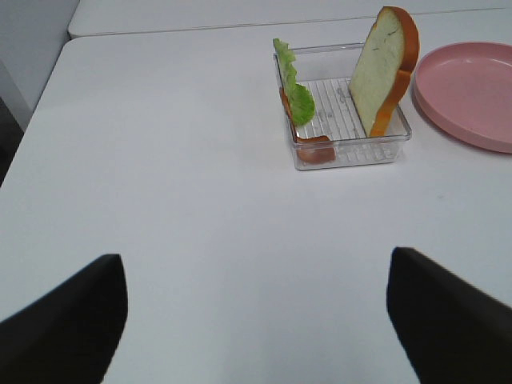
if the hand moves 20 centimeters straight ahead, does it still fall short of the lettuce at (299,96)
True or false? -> True.
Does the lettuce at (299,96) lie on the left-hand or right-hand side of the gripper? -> That's right.
